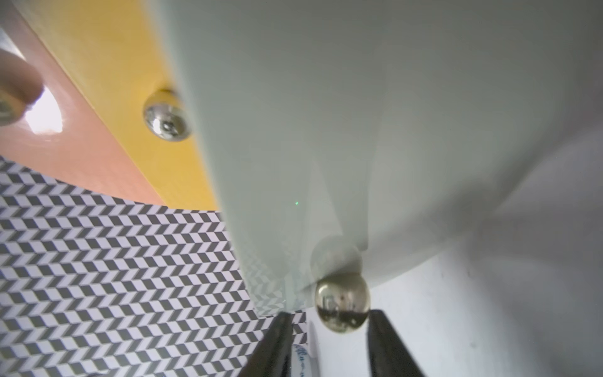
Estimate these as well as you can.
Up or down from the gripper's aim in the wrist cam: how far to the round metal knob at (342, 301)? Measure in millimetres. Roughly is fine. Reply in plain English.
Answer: The gripper's vertical error to the round metal knob at (342, 301), expressed in its own frame, is 20 millimetres up.
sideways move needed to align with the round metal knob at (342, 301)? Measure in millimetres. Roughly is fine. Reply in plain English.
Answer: The left/right gap between the gripper fingers and the round metal knob at (342, 301) measures 8 millimetres to the right.
